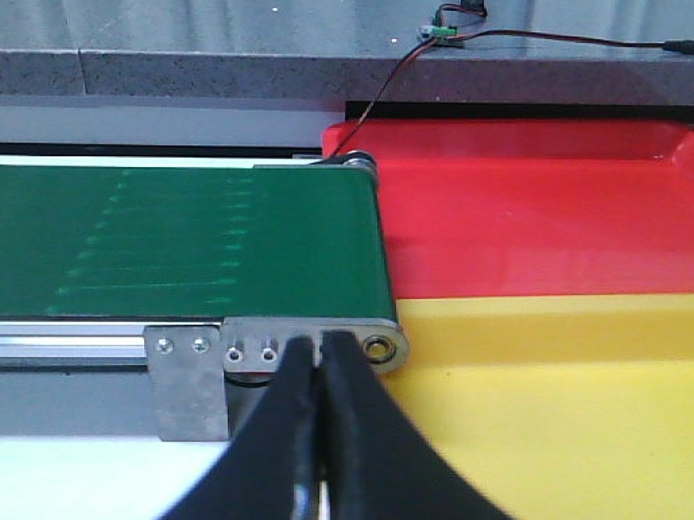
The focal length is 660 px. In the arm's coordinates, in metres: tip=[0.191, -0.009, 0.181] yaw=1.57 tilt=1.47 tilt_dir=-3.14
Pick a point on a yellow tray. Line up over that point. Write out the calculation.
Yellow tray: pixel (589, 410)
Going straight down, the gripper lands: below the picture
Offset right in the picture ≈ 0.129 m
Offset up in the picture ≈ 0.164 m
Picture right, in the arm's axes = (cos(yaw), sin(yaw)) = (cos(1.57), sin(1.57)) = (0.001, 1.000)
Picture up, in the arm's axes = (-sin(yaw), cos(yaw)) = (-1.000, 0.001)
Move = offset right × picture right + offset up × picture up = 0.129 × (0.001, 1.000) + 0.164 × (-1.000, 0.001) = (-0.164, 0.129) m
New position = tip + move = (0.191, -0.009) + (-0.164, 0.129) = (0.027, 0.120) m
Length of the move = √((-0.164)² + 0.129²) = 0.209 m
Lined up already (within 0.02 m)? 0.209 ≥ 0.02, so no
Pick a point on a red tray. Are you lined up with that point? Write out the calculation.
Red tray: pixel (535, 222)
Going straight down, the gripper lands: below the picture
Offset right in the picture ≈ 0.157 m
Offset up in the picture ≈ 0.353 m
Picture right, in the arm's axes = (cos(yaw), sin(yaw)) = (cos(1.57), sin(1.57)) = (0.001, 1.000)
Picture up, in the arm's axes = (-sin(yaw), cos(yaw)) = (-1.000, 0.001)
Move = offset right × picture right + offset up × picture up = 0.157 × (0.001, 1.000) + 0.353 × (-1.000, 0.001) = (-0.353, 0.157) m
New position = tip + move = (0.191, -0.009) + (-0.353, 0.157) = (-0.162, 0.148) m
Length of the move = √((-0.353)² + 0.157²) = 0.386 m
Lined up (within 0.02 m)? 0.386 ≥ 0.02, so no
